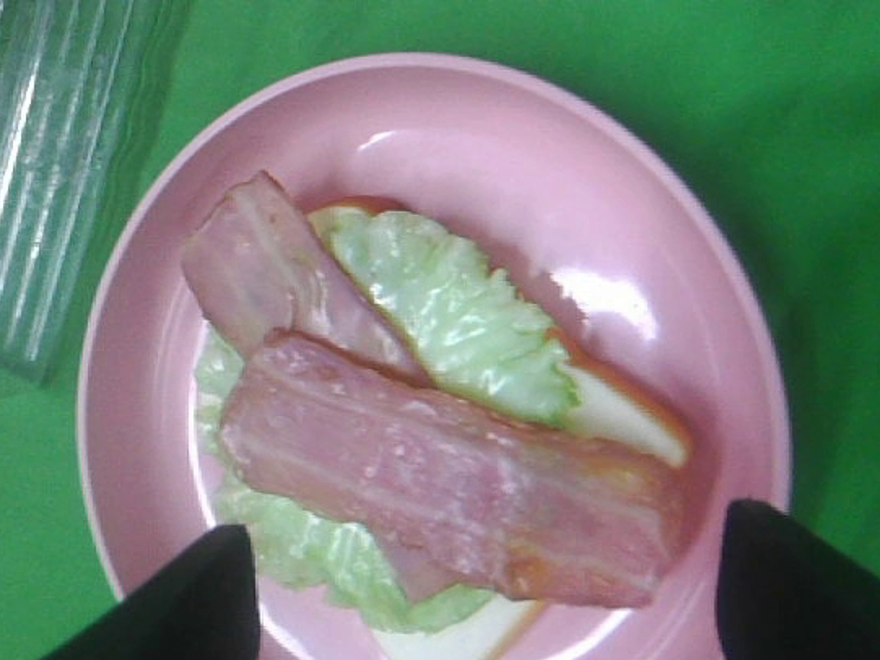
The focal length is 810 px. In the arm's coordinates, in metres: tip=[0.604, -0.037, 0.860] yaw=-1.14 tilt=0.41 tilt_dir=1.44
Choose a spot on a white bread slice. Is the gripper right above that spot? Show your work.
White bread slice: pixel (448, 657)
Spot straight below the gripper: (590, 431)
Offset right in the picture ≈ -0.039 m
Offset up in the picture ≈ -0.069 m
Picture right, in the arm's axes = (cos(yaw), sin(yaw)) = (cos(-1.14), sin(-1.14)) = (0.418, -0.909)
Picture up, in the arm's axes = (-sin(yaw), cos(yaw)) = (0.909, 0.418)
Move = offset right · picture right + offset up · picture up = -0.039 · (0.418, -0.909) + (-0.069) · (0.909, 0.418) = (-0.079, 0.007) m
Target = tip + move = (0.604, -0.037) + (-0.079, 0.007) = (0.525, -0.030) m
Distance to move = √((-0.079)² + 0.007²) = 0.079 m
Lined up (within 0.02 m)? 0.079 ≥ 0.02, so no
